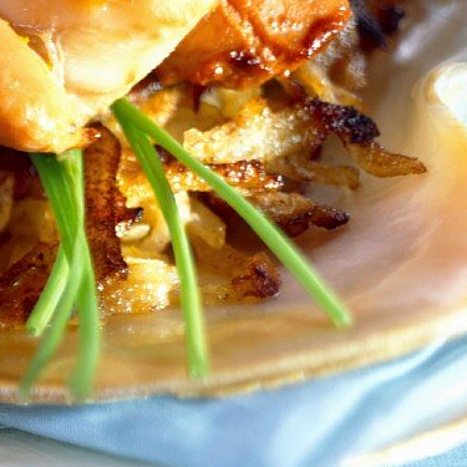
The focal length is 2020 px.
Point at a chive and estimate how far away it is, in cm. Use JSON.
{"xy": [177, 237], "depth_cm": 25.5}
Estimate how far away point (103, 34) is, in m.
0.270
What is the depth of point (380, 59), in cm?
30.1
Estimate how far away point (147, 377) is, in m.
0.253
